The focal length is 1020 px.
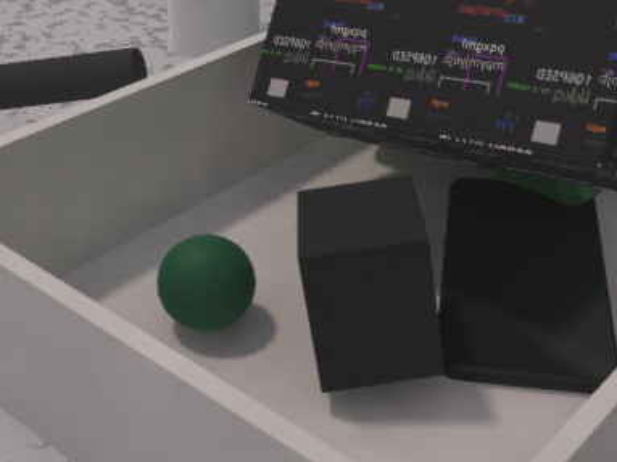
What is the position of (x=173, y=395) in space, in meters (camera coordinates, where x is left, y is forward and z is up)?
(0.039, 0.298, -0.048)

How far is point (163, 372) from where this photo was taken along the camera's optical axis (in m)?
0.297

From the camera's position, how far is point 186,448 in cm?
30.6

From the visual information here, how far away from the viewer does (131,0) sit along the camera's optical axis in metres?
0.748

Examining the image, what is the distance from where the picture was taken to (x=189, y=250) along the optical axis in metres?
0.405

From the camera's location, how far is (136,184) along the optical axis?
0.470m

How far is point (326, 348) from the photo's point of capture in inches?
14.55

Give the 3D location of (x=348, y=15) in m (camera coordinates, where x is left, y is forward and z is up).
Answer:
(-0.017, 0.434, 0.092)

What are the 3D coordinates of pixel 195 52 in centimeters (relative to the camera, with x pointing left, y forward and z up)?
(7.2, 66.2, 11.5)

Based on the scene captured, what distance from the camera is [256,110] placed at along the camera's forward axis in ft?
1.689

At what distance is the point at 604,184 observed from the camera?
0.395 meters

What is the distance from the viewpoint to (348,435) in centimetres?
37.3
